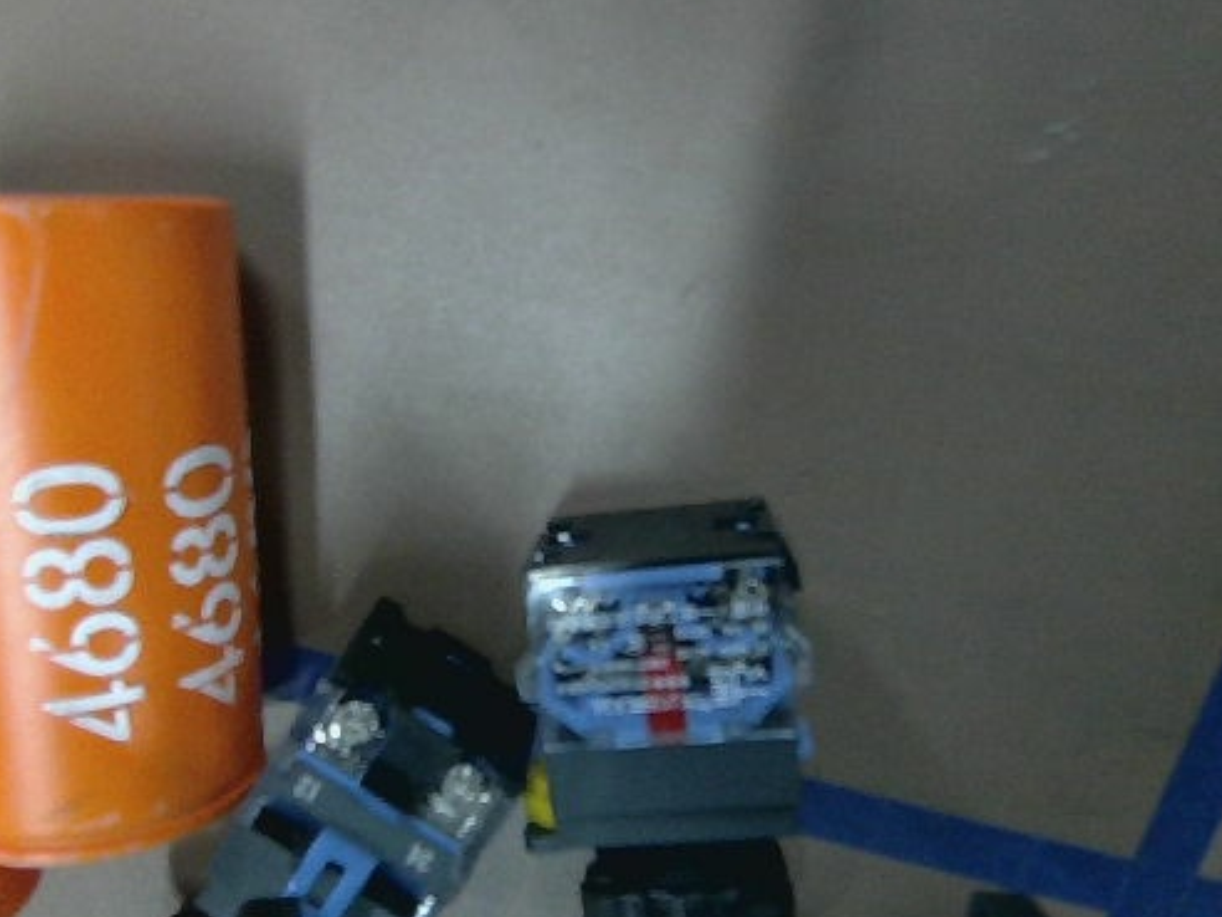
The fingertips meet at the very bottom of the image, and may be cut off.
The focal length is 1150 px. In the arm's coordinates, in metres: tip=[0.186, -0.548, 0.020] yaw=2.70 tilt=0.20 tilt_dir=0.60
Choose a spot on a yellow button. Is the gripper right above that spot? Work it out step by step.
Yellow button: pixel (373, 796)
Spot straight below the gripper: (641, 914)
Offset right in the image ~ -0.034 m
Offset up in the image ~ 0.024 m
Image right, in the arm's axes = (cos(yaw), sin(yaw)) = (cos(2.70), sin(2.70)) = (-0.904, 0.427)
Image up, in the arm's axes = (-sin(yaw), cos(yaw)) = (-0.427, -0.904)
Move = offset right * image right + offset up * image up = -0.034 * (-0.904, 0.427) + 0.024 * (-0.427, -0.904) = (0.020, -0.036) m
New position = tip + move = (0.186, -0.548) + (0.020, -0.036) = (0.206, -0.584) m
Distance to move = sqrt(0.020**2 + (-0.036)**2) = 0.041 m
Lined up (within 0.02 m)? 0.041 >= 0.02, so no
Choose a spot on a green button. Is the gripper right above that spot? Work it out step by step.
Green button: pixel (666, 697)
Spot straight below the gripper: (641, 914)
Offset right in the image ~ 0.003 m
Offset up in the image ~ 0.036 m
Image right, in the arm's axes = (cos(yaw), sin(yaw)) = (cos(2.70), sin(2.70)) = (-0.904, 0.427)
Image up, in the arm's axes = (-sin(yaw), cos(yaw)) = (-0.427, -0.904)
Move = offset right * image right + offset up * image up = 0.003 * (-0.904, 0.427) + 0.036 * (-0.427, -0.904) = (-0.018, -0.031) m
New position = tip + move = (0.186, -0.548) + (-0.018, -0.031) = (0.168, -0.579) m
Distance to move = sqrt((-0.018)**2 + (-0.031)**2) = 0.036 m
Lined up (within 0.02 m)? 0.036 >= 0.02, so no
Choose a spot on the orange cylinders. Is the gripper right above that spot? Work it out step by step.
Orange cylinders: pixel (63, 523)
Spot straight below the gripper: (641, 914)
Offset right in the image ~ -0.067 m
Offset up in the image ~ 0.061 m
Image right, in the arm's axes = (cos(yaw), sin(yaw)) = (cos(2.70), sin(2.70)) = (-0.904, 0.427)
Image up, in the arm's axes = (-sin(yaw), cos(yaw)) = (-0.427, -0.904)
Move = offset right * image right + offset up * image up = -0.067 * (-0.904, 0.427) + 0.061 * (-0.427, -0.904) = (0.035, -0.084) m
New position = tip + move = (0.186, -0.548) + (0.035, -0.084) = (0.221, -0.632) m
Distance to move = sqrt(0.035**2 + (-0.084)**2) = 0.091 m
Lined up (within 0.02 m)? 0.091 >= 0.02, so no
